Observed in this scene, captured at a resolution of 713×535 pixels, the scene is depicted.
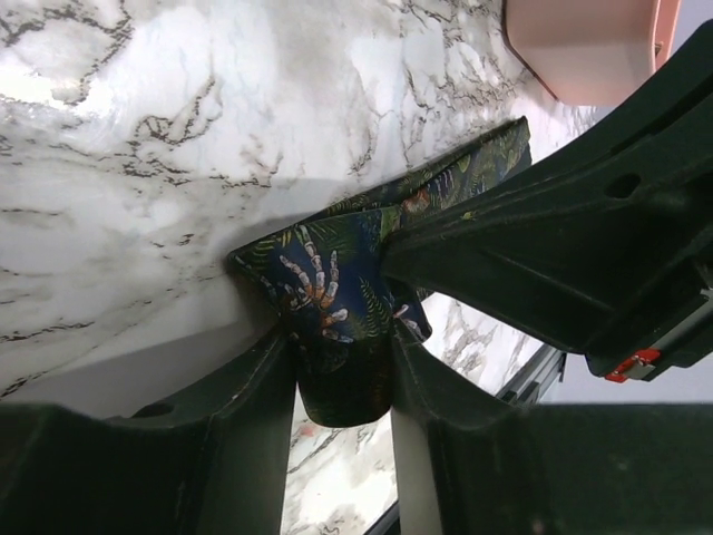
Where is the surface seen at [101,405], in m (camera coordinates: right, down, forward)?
(-0.064, 0.033, 0.108)

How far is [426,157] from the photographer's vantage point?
225 millimetres

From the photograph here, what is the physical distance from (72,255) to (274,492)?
0.07 metres

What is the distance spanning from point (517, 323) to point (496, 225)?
0.04 metres

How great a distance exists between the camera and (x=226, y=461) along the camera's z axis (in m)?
0.07

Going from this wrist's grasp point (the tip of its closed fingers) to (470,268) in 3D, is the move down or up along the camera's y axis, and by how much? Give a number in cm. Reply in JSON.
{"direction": "up", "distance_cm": 2.0}

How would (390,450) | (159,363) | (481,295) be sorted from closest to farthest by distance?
(159,363) < (481,295) < (390,450)

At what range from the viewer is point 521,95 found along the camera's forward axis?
0.34 metres

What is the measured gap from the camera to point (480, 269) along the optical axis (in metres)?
0.15

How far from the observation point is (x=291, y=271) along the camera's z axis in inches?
5.07

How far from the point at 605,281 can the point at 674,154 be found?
44mm

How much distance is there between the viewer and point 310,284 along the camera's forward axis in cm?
13.0

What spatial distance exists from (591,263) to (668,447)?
12.3 centimetres

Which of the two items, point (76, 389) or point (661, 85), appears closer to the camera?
point (76, 389)

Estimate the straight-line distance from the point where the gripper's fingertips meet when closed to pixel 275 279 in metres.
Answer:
0.03

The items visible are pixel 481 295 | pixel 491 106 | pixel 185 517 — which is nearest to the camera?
pixel 185 517

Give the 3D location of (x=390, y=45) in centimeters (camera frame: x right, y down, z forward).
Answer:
(1.3, -9.5, 18.1)

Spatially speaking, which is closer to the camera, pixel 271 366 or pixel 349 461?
pixel 271 366

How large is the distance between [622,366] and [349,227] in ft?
0.34

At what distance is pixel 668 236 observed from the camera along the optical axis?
12.7cm

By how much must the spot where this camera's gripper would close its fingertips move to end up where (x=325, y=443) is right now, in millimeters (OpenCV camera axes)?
(-9, 58, 48)

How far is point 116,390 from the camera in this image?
0.362ft

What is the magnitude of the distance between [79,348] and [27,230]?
0.03 metres

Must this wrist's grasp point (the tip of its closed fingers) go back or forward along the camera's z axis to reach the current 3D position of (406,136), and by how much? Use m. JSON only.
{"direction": "forward", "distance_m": 0.055}

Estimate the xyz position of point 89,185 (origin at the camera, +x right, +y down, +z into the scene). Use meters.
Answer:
(-0.060, -0.019, 0.097)

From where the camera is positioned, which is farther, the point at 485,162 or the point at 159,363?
the point at 485,162

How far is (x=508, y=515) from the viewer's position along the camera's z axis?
0.04 m
